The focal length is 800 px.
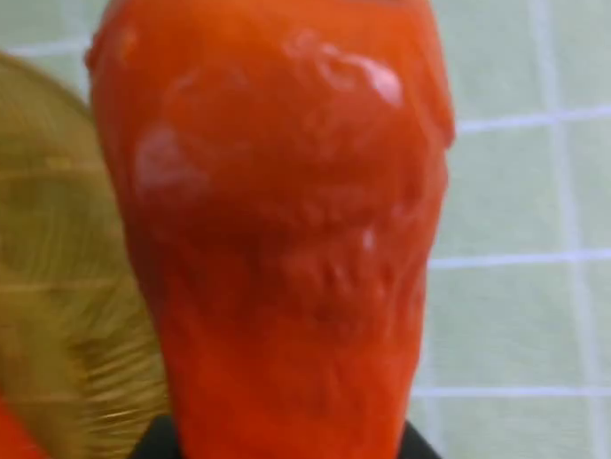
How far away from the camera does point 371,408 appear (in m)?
0.08

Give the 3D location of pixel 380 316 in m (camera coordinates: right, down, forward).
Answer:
(0.007, 0.008, 0.075)

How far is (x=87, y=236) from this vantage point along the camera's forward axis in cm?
23.5

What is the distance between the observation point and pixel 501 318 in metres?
0.23

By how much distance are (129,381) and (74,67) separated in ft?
0.31

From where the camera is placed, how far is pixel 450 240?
22.8 centimetres

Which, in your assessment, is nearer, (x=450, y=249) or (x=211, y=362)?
(x=211, y=362)

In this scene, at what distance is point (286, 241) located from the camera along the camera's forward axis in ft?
0.22

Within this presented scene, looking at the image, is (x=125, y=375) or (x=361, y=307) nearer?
(x=361, y=307)

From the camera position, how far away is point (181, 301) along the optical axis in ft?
0.24

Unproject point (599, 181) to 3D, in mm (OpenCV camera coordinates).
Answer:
(78, -12, 220)

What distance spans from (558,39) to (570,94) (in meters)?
0.01

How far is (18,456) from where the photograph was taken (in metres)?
0.24

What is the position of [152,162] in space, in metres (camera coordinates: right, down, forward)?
(-0.013, -0.006, 0.066)

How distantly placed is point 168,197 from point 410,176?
2.0 centimetres

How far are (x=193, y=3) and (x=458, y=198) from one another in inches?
6.64

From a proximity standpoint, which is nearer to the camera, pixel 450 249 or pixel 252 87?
pixel 252 87

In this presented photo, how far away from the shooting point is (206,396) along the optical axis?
0.256ft

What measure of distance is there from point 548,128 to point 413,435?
135mm

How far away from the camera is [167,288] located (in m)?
0.07
